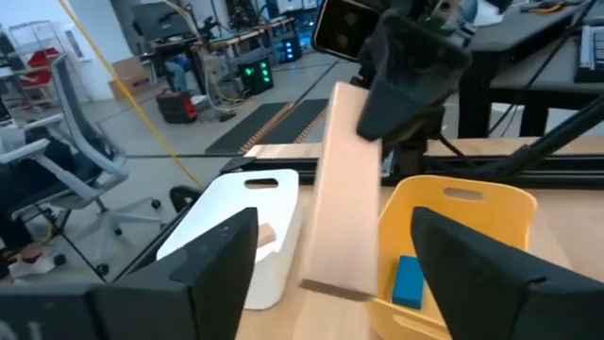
Question: After a vertical cut through the gripper's center, which piece, right or left, should I keep to get rid of the blue block at pixel (407, 281)? Format: JSON
Answer: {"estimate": "left"}

Question: If a hook dragged the blue block at pixel (407, 281) horizontally until it lined up with the picture's centre, would it move right or left? Format: JSON
Answer: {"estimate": "left"}

